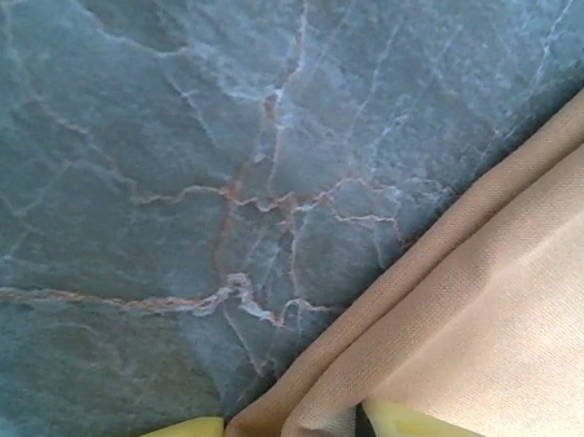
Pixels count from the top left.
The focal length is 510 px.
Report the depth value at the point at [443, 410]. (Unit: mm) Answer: About 101 millimetres
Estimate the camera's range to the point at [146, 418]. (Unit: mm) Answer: About 83 millimetres
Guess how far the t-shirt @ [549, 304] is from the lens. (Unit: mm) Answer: About 99 millimetres
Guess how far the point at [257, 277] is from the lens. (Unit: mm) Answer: About 79 millimetres
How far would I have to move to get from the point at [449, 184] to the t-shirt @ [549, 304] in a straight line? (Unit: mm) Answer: About 36 millimetres
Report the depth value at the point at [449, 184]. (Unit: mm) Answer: About 85 millimetres
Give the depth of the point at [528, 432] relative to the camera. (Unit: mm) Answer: About 118 millimetres
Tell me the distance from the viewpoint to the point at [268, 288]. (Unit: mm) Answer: About 80 millimetres
